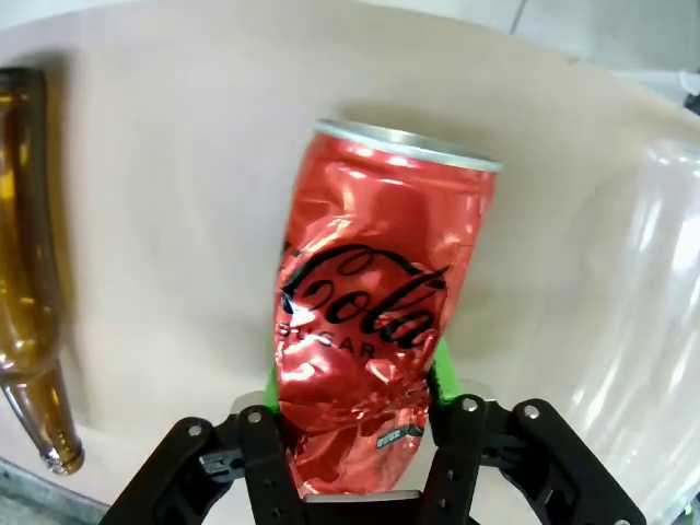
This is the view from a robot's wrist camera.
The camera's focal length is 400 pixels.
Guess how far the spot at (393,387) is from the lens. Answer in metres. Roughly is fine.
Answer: Somewhere near 0.11 m.
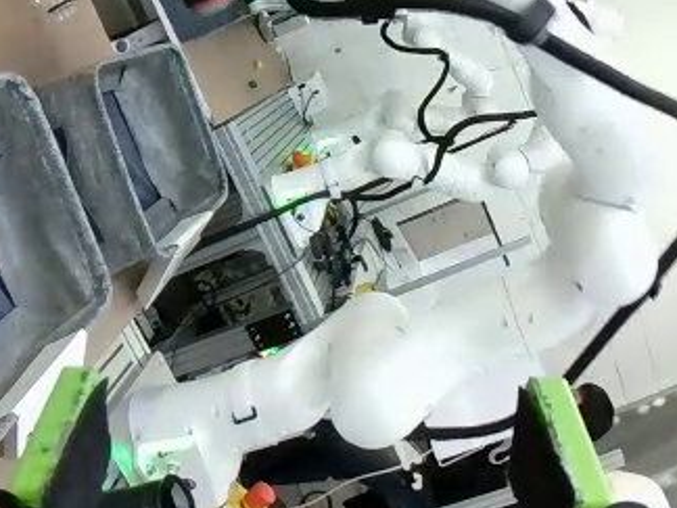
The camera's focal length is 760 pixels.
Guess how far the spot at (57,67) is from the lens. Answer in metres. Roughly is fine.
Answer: Somewhere near 0.86 m.
